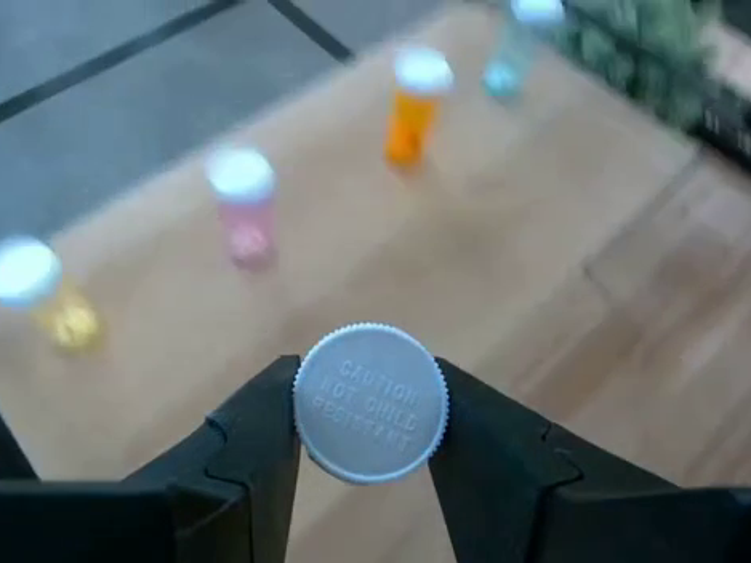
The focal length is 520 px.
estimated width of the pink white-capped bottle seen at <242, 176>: 0.9 inches
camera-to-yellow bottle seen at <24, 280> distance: 7.7 inches
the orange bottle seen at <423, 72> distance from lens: 10.2 inches
